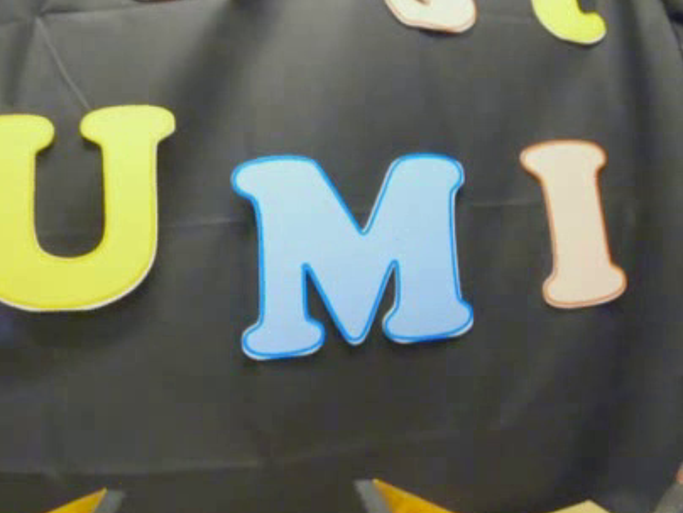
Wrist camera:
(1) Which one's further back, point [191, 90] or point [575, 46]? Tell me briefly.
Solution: Probably point [575, 46].
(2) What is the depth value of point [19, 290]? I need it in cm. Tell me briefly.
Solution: Somewhere near 71.2 cm.
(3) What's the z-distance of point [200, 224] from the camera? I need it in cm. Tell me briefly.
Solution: It's 78.7 cm away.
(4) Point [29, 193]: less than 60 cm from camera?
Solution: No
